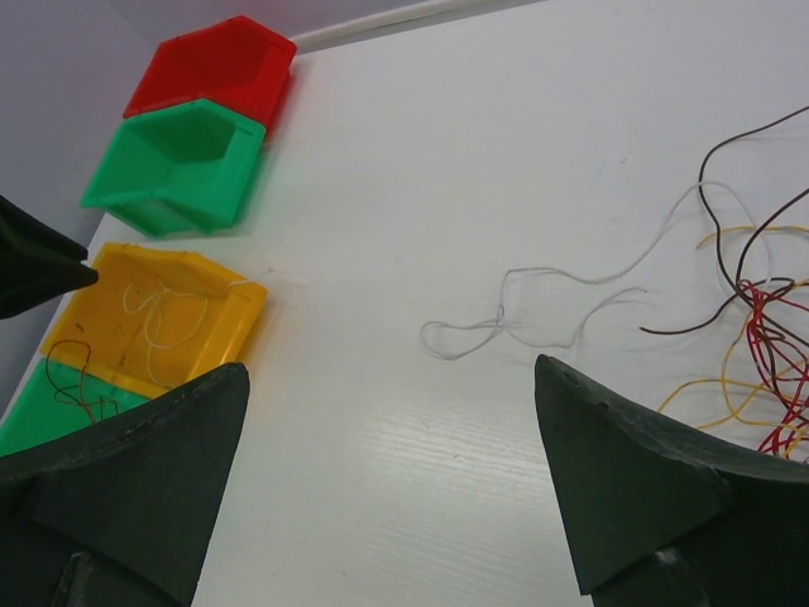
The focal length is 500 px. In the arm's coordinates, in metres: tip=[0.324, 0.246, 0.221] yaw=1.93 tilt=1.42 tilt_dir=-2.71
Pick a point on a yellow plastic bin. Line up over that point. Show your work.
Yellow plastic bin: at (164, 316)
Where the gripper would land: (541, 485)
Offset right in the image ≈ -0.356 m
Offset up in the image ≈ 0.196 m
Image right, in the arm's axes = (cos(yaw), sin(yaw)) = (cos(1.93), sin(1.93)) = (-0.352, 0.936)
Image up, in the arm's axes = (-sin(yaw), cos(yaw)) = (-0.936, -0.352)
Move = offset right × image right + offset up × image up = -0.356 × (-0.352, 0.936) + 0.196 × (-0.936, -0.352) = (-0.058, -0.402) m
Goal = tip + move = (0.324, 0.246) + (-0.058, -0.402) = (0.266, -0.156) m
Length of the move = √((-0.058)² + (-0.402)²) = 0.406 m
Lined up before moving (within 0.02 m)? 0.406 ≥ 0.02, so no
